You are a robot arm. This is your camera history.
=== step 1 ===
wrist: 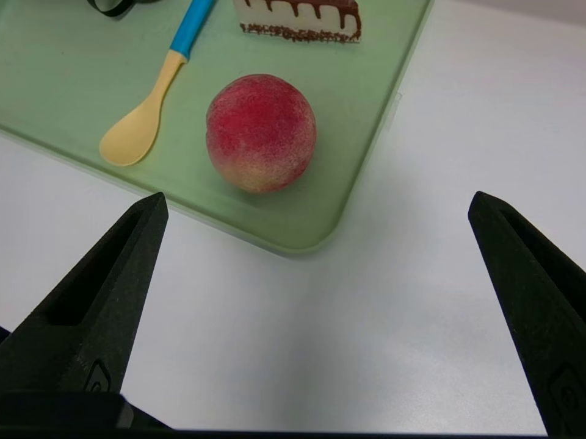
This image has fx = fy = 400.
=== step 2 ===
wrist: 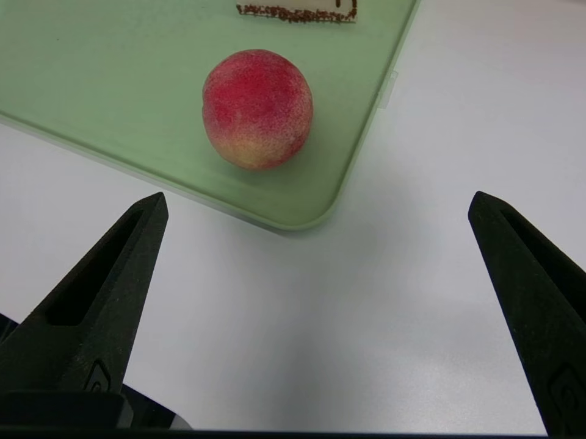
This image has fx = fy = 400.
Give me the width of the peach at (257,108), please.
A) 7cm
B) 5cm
A) 7cm
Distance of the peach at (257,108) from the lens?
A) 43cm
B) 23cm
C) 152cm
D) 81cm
B) 23cm
